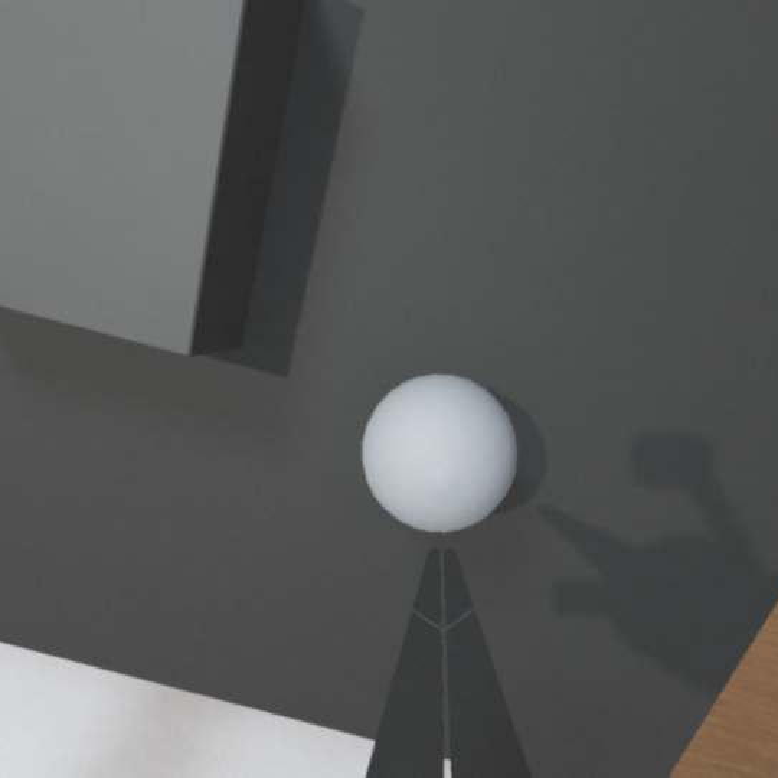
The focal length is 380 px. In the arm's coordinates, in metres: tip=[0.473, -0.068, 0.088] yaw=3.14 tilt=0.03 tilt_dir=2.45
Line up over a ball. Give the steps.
Ball: at (440, 453)
Spot straight below the gripper: (438, 495)
Gap right in the picture ≈ 0.001 m
Gap up in the picture ≈ 0.016 m
Picture right, in the arm's axes = (cos(yaw), sin(yaw)) = (cos(3.14), sin(3.14)) = (-1.000, 0.002)
Picture up, in the arm's axes = (-sin(yaw), cos(yaw)) = (-0.002, -1.000)
Move = gap right × picture right + gap up × picture up = 0.001 × (-1.000, 0.002) + 0.016 × (-0.002, -1.000) = (-0.001, -0.016) m
New position = tip + move = (0.473, -0.068) + (-0.001, -0.016) = (0.472, -0.084) m
Distance to move = √((-0.001)² + (-0.016)²) = 0.016 m
Lined up already (within 0.02 m)? 0.016 < 0.02, so yes
